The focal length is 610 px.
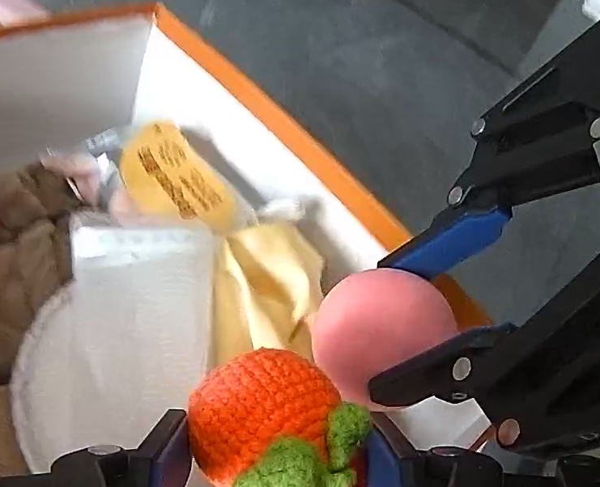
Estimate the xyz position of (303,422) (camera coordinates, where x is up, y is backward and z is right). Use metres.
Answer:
(-0.037, -0.122, 0.001)

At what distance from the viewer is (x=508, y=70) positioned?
195.1cm

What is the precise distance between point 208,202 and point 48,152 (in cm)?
11.1

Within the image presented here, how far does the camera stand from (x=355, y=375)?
0.214 meters

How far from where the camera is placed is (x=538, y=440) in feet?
0.478

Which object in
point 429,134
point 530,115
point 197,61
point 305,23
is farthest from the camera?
point 305,23

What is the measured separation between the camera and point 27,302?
211 mm

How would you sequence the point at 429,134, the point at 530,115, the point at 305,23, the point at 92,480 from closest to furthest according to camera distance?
1. the point at 92,480
2. the point at 530,115
3. the point at 429,134
4. the point at 305,23

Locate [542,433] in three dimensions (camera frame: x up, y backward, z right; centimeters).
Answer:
(-4.9, -14.5, 6.4)

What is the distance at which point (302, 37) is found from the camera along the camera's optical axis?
155.9 cm

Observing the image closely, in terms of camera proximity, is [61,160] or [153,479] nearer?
[153,479]

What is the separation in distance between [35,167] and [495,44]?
2122 millimetres

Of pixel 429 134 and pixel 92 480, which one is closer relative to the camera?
pixel 92 480

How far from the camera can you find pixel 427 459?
10.2cm

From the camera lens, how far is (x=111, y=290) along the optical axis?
18.2 cm

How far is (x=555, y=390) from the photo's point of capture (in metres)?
0.145

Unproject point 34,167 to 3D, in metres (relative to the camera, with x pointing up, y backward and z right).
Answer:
(0.037, -0.259, -0.122)

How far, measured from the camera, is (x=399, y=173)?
128.0 centimetres

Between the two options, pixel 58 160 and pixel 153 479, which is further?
pixel 58 160

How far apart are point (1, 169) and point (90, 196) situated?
0.267 feet

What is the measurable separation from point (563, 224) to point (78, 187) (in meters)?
1.406

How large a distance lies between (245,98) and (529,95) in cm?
14.7

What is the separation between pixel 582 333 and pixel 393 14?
6.394 ft
